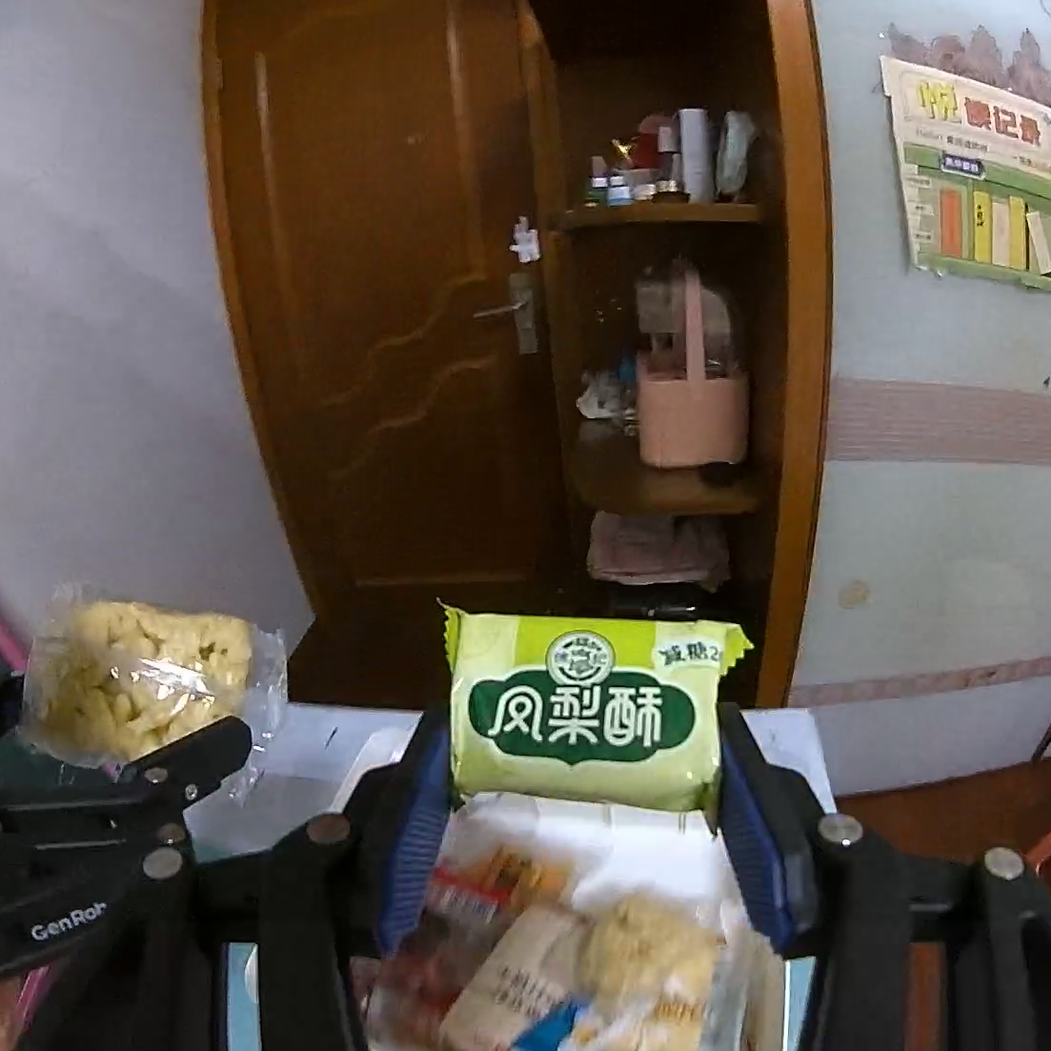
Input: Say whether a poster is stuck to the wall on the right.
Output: Yes, there is a poster on the right-hand wall.
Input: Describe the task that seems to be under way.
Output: Grippers seem to be picking up packaged snacks and moving them into or out of a white container.
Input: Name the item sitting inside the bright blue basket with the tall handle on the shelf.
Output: The basket is pink, not blue.
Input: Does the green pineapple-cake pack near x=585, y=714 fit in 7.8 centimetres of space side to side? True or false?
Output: true
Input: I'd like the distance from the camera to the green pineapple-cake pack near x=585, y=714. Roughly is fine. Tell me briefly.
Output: 10 centimetres or so.
